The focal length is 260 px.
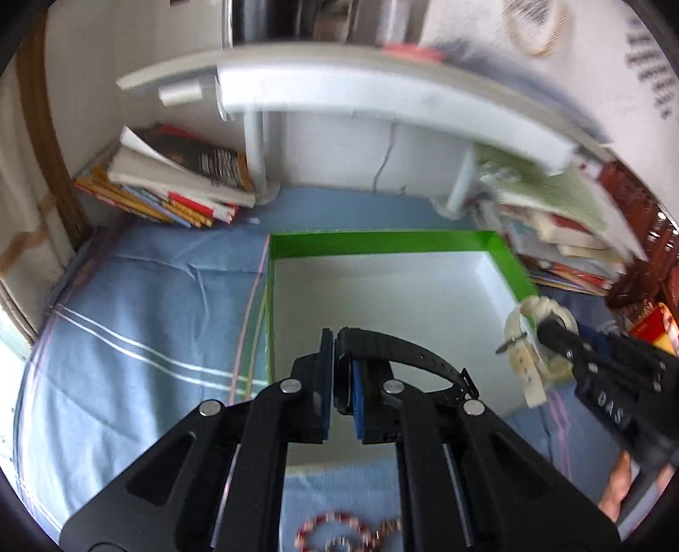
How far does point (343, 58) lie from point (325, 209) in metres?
0.315

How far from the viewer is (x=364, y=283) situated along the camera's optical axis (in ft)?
0.992

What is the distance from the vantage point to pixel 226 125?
1.198 ft

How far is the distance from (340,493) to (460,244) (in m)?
0.290

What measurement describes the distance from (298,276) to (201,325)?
12.1 centimetres

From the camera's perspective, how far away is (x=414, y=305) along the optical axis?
29.0 centimetres

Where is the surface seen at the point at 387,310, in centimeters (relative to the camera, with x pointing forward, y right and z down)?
(28.2, 5.3, 4.4)

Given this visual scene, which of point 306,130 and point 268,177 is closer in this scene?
point 306,130

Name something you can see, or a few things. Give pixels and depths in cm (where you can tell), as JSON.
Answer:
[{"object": "white floor", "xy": [382, 294], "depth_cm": 29.6}, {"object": "cream watch", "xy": [535, 336], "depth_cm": 14.1}, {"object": "blue striped cloth", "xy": [140, 314], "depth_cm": 23.7}, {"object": "black watch", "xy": [408, 357]}, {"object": "white shelf", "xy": [340, 89], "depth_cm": 11.3}]

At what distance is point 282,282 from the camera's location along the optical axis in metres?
0.281

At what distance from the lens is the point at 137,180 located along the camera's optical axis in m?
0.230

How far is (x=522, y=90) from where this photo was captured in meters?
0.140

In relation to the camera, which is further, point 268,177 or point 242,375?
point 268,177

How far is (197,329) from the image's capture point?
0.242 metres

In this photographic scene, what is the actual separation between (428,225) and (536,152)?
0.292 metres

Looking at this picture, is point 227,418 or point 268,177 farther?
point 268,177

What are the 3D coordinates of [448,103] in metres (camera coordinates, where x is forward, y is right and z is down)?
(0.114, 0.061, -0.092)

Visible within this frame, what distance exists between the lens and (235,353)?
23.1 centimetres
